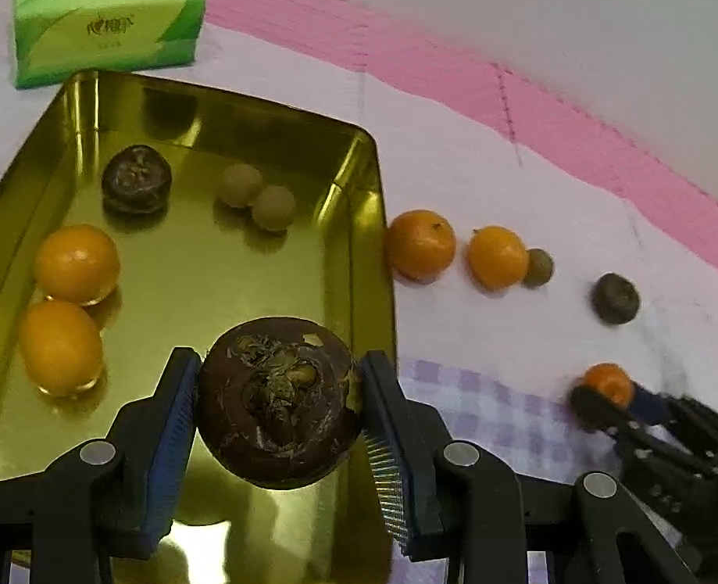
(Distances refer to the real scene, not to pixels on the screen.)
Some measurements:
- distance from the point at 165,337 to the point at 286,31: 307 mm
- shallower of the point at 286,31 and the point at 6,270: the point at 6,270
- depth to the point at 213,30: 344 mm
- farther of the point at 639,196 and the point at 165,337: the point at 639,196
